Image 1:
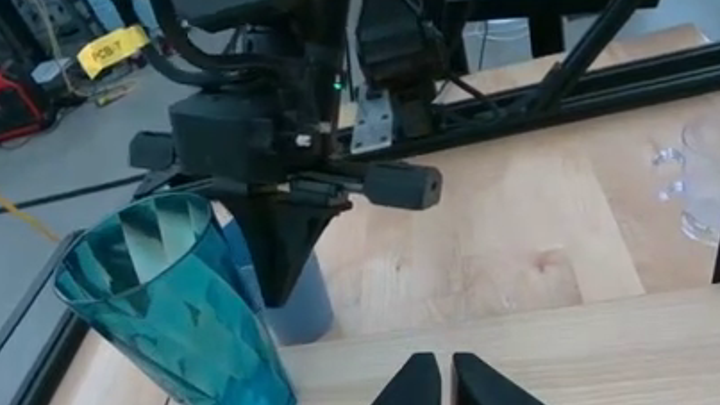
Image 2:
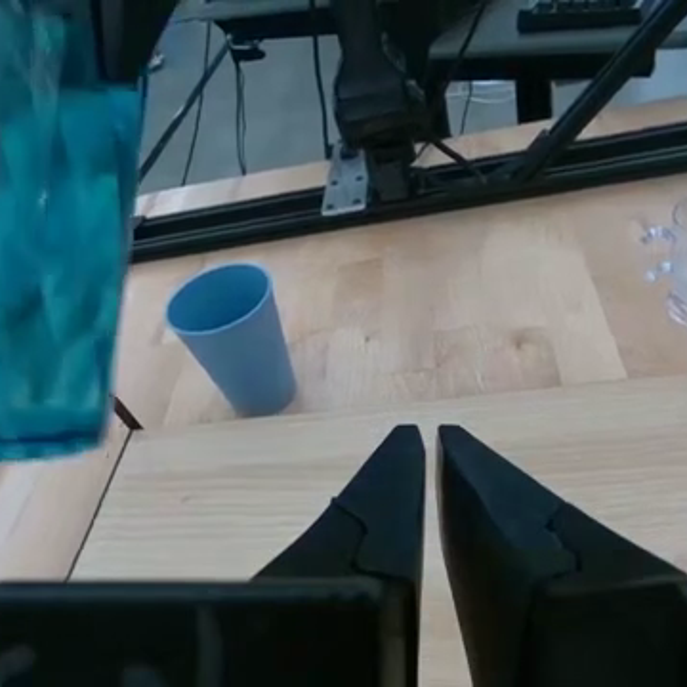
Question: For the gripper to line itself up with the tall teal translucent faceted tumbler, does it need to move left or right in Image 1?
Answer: left

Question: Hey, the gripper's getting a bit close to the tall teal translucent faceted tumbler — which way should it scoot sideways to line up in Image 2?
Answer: left

